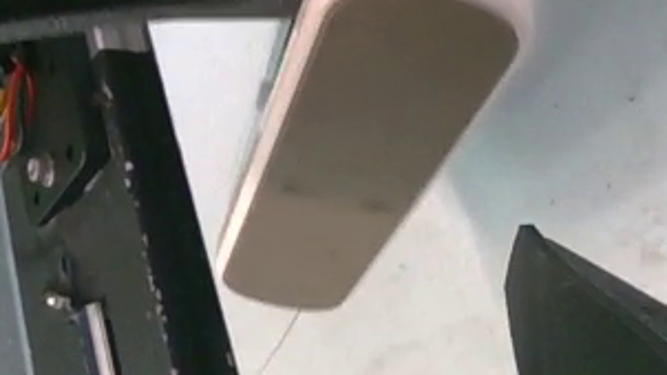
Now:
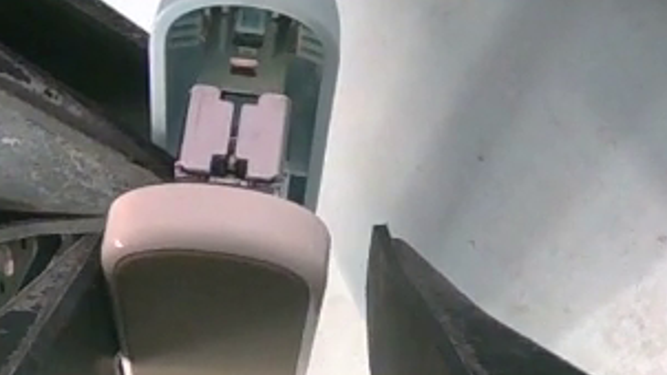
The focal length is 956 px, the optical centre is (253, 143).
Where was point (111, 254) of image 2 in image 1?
moved
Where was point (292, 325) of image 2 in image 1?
moved
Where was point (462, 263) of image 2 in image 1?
[593, 206]
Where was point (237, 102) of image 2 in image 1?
moved
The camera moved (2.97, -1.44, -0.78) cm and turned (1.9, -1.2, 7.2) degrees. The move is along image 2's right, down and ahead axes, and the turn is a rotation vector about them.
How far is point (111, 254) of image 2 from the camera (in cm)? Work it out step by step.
Same point in image 1: it moved, so can't triangulate
Estimated depth ~ 12.5 cm
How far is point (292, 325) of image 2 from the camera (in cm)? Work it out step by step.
Same point in image 1: it moved, so can't triangulate
Estimated depth ~ 13.4 cm
